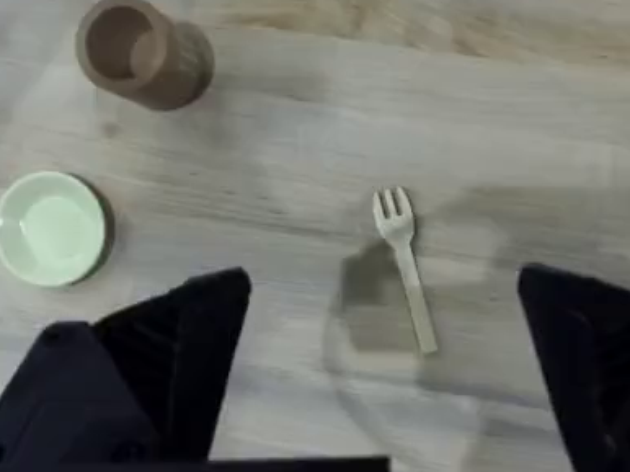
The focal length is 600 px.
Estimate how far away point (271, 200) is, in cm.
40.8
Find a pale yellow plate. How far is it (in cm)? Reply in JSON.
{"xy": [51, 222], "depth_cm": 41.5}
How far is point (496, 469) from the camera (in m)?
0.40
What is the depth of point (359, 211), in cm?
40.3
